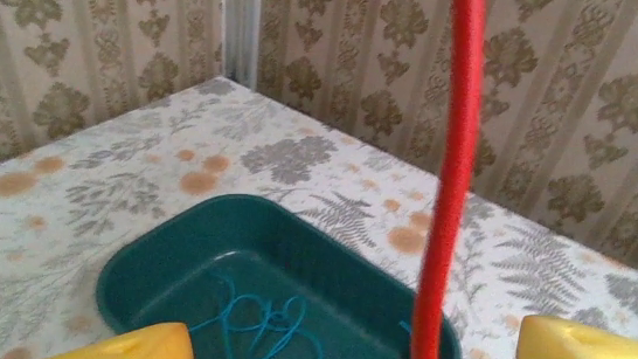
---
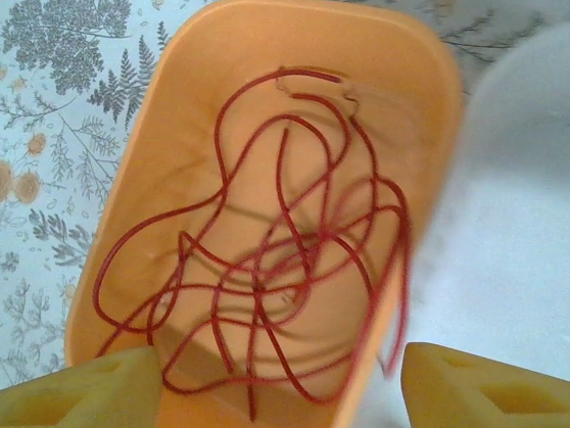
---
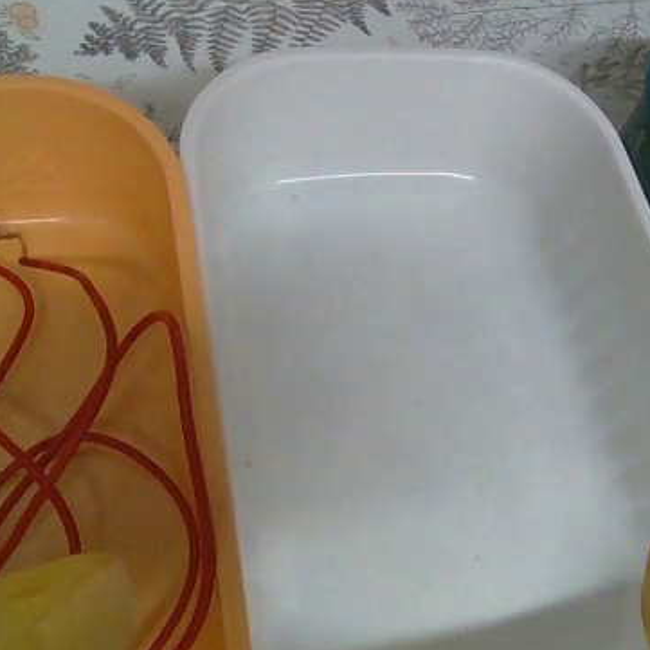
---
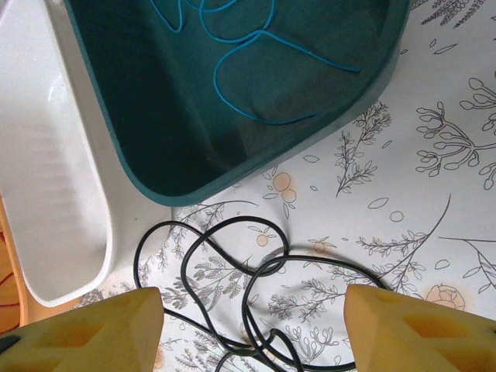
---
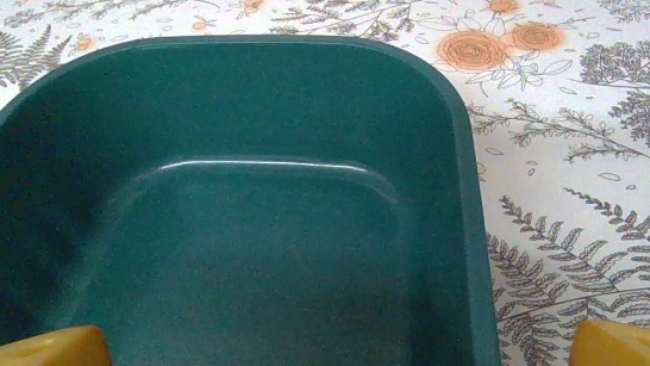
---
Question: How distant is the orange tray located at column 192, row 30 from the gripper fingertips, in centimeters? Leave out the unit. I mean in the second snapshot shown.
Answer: 19.1

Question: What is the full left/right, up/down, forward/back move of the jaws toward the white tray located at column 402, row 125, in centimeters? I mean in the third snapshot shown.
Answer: right 0.9, up 2.0 and forward 22.6

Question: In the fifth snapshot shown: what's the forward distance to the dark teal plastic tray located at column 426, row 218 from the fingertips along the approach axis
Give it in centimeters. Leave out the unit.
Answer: 7.9

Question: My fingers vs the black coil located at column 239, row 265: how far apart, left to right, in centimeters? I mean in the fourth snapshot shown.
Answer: left 0.8

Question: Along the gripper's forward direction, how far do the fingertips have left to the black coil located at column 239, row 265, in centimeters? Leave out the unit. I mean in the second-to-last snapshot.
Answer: 10.2

